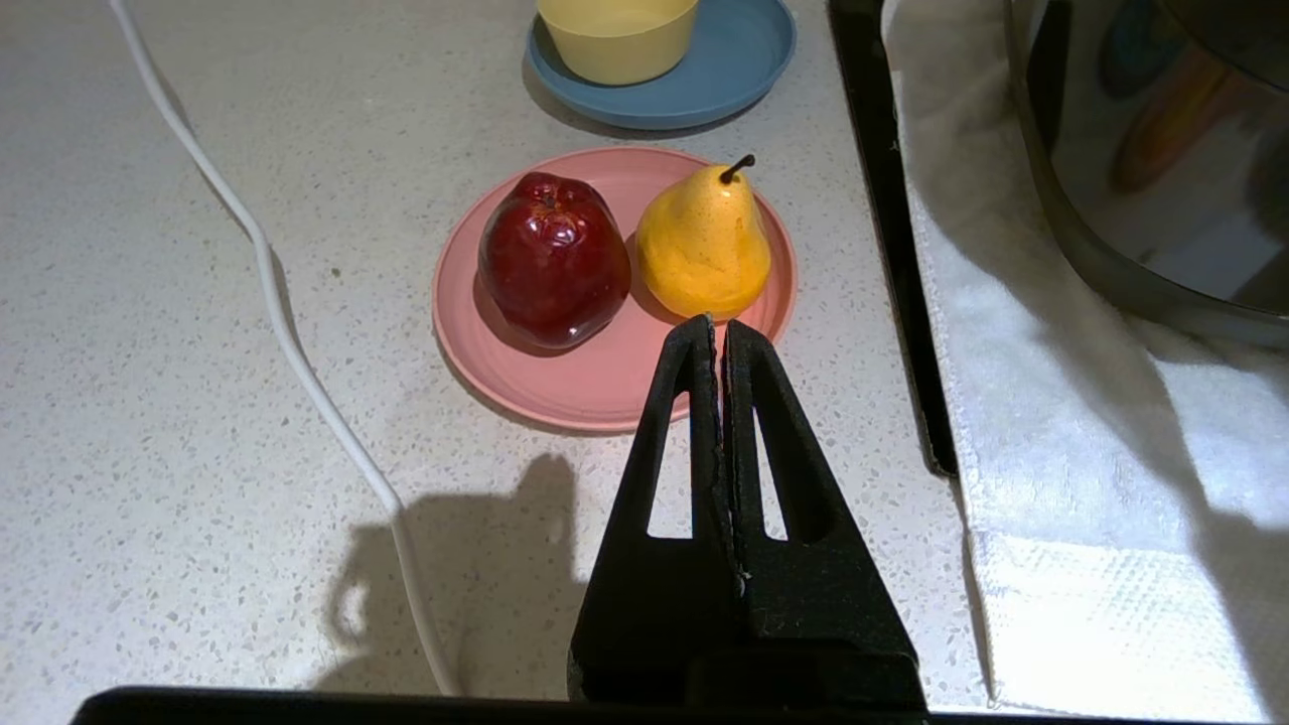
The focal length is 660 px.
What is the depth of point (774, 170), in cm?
42.4
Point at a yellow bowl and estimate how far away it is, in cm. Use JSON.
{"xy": [615, 34], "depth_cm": 43.0}
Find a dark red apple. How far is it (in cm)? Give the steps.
Location: (552, 259)
Edge pixels: (512, 331), (598, 193)
Apparent span = √((598 − 512)² + (331 − 193)²) = 163 px
Real span ≈ 7.4 cm
Depth = focal length × real span / apparent span = 660 × 7.4 / 163 = 30.0 cm
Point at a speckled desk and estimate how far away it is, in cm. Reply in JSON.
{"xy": [152, 333], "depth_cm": 35.1}
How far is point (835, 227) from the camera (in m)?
0.397
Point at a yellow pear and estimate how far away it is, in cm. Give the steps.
Location: (703, 246)
Edge pixels: (637, 257), (767, 232)
Apparent span = √((767 − 637)² + (257 − 232)²) = 132 px
Real span ≈ 6.4 cm
Depth = focal length × real span / apparent span = 660 × 6.4 / 132 = 32.0 cm
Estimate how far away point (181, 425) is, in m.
0.321
